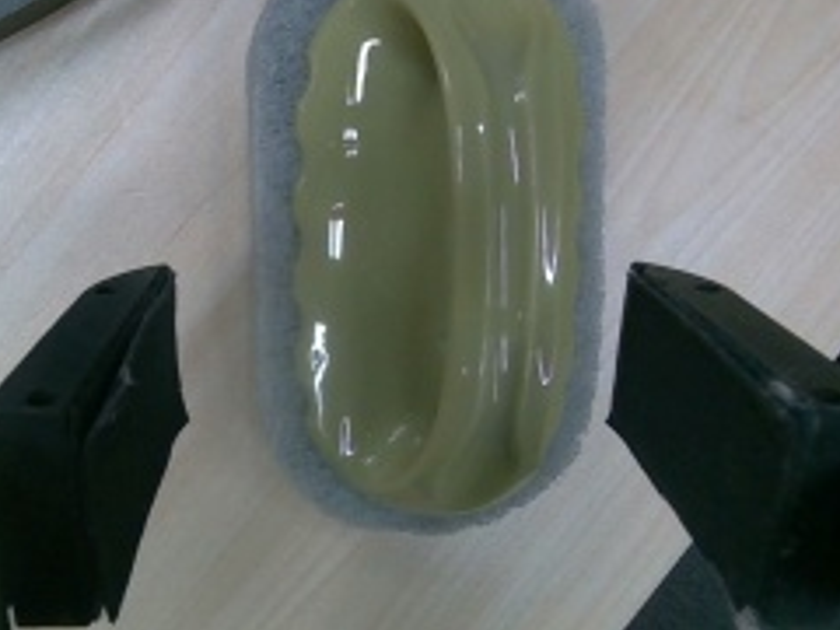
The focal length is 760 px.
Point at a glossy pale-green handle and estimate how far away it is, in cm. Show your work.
Location: (442, 103)
Endpoints: (301, 230), (574, 237)
Size in pixels = sqrt((574 - 301)^2 + (237 - 230)^2) = 273 px
Physical size: about 5.3 cm
Distance from the camera = focal length * physical size / size in pixels = 760 * 5.3 / 273 = 14.8 cm
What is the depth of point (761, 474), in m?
0.073
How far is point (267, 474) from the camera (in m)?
0.189
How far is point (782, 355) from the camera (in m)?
0.076
